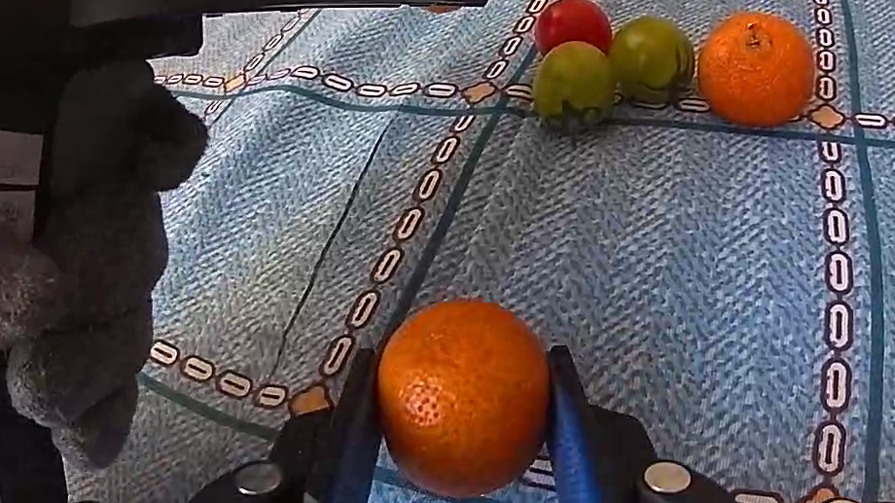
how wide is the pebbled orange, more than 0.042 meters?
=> Nope
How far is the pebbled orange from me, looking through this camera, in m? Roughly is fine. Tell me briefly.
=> Depth: 0.10 meters.
